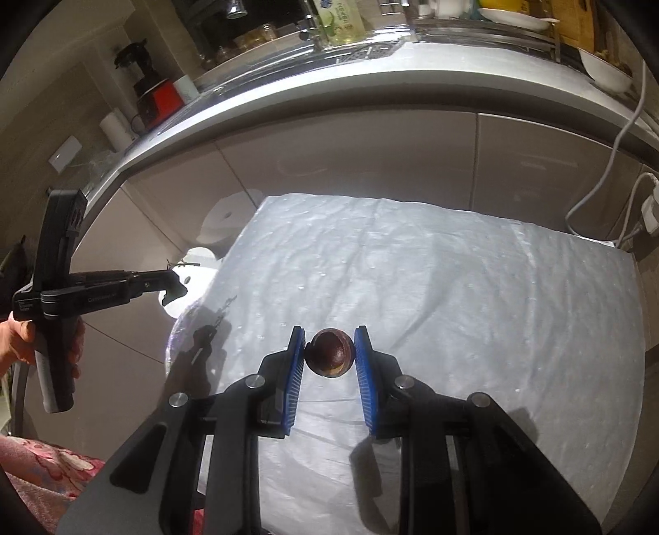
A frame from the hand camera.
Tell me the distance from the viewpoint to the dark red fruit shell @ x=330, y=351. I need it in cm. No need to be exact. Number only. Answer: 12
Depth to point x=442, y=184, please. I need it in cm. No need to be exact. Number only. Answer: 34
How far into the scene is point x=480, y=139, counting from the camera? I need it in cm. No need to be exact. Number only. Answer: 25
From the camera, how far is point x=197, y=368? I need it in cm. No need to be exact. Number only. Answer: 26
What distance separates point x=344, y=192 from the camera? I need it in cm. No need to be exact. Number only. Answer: 43
